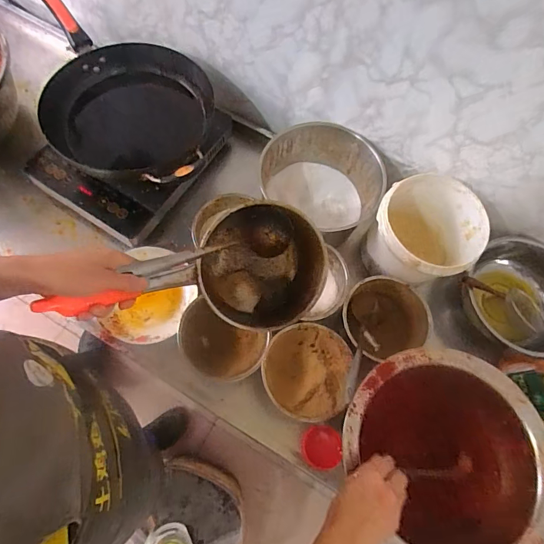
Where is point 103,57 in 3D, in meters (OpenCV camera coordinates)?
(-0.348, -0.441, 0.766)

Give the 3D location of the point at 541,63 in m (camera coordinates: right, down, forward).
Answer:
(0.350, -0.276, 0.531)

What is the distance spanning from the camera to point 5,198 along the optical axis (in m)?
0.81

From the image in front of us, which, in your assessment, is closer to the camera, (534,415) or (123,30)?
(534,415)

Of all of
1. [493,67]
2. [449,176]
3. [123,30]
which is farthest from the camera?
[123,30]

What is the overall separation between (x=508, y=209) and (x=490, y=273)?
144mm

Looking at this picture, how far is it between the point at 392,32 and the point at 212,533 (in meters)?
0.97

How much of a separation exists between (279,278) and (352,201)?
324 mm

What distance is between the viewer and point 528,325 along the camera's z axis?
31.83 inches

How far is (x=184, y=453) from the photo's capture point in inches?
47.93

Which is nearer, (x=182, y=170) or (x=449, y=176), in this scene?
(x=182, y=170)

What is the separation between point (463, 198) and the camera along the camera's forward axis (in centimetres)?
73.8

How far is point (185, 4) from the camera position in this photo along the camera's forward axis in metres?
0.70

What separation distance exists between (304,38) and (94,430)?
66.6 centimetres

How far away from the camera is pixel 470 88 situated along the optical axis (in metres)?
0.60

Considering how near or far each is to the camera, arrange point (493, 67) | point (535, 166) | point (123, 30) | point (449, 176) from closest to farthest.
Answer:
point (493, 67) < point (535, 166) < point (449, 176) < point (123, 30)

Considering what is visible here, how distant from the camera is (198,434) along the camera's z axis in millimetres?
1243

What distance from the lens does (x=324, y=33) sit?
2.070 ft

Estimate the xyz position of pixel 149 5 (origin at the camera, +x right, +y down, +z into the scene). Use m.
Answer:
(-0.245, -0.529, 0.741)

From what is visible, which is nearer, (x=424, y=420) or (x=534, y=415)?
(x=534, y=415)

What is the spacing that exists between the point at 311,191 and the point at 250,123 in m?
0.21

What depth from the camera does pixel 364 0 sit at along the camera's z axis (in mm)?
563

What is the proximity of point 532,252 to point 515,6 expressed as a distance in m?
0.49
